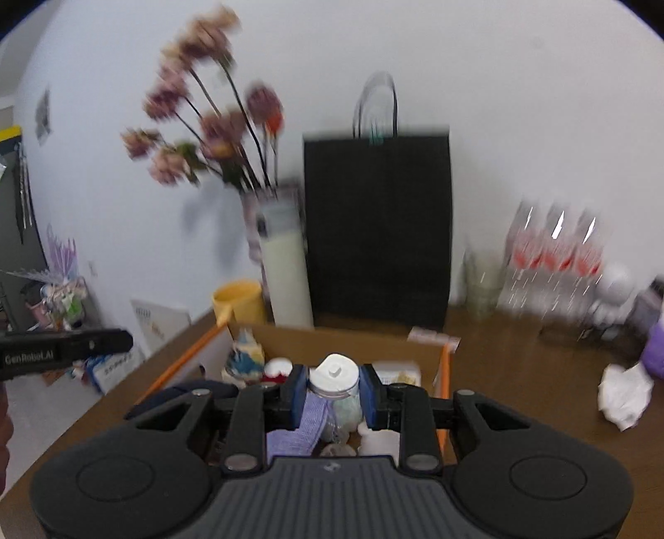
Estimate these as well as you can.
Please tell me the depth of the point at 471,161 as seen from the camera.
A) 449 millimeters
B) 791 millimeters
A

What's the straight distance from the bench at 518,364 over to the point at 159,162?
A) 1252 millimeters
B) 2260 millimeters
C) 384 millimeters
D) 693 millimeters
D

Find the distance between the box at 447,374 and the camera.
A) 153 millimeters
B) 330 millimeters
C) 33 millimeters
D) 71 millimeters
B

Quick one: depth of the bench at 518,364?
A) 179 millimeters
B) 623 millimeters
C) 411 millimeters
D) 272 millimeters
C

